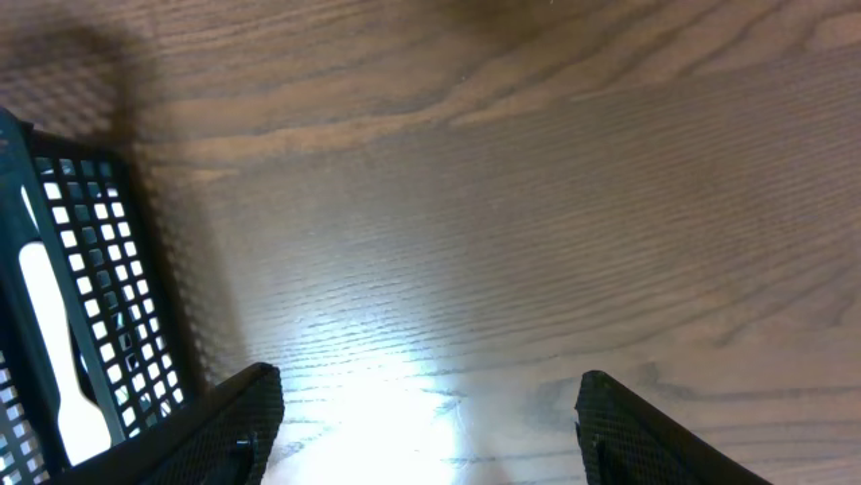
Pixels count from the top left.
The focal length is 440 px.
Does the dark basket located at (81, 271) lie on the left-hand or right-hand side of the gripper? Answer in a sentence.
The dark basket located at (81, 271) is positioned to the gripper's left.
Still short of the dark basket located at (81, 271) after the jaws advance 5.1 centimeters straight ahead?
Yes
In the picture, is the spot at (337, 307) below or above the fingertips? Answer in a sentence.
In the picture, the spot at (337, 307) is above the fingertips.
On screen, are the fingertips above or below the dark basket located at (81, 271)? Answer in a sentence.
In the picture, the fingertips are below the dark basket located at (81, 271).
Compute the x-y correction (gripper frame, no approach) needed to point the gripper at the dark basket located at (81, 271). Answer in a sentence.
The alignment correction needed for the dark basket located at (81, 271) in the gripper frame is 17.4 centimeters to the left and 3.3 centimeters down.
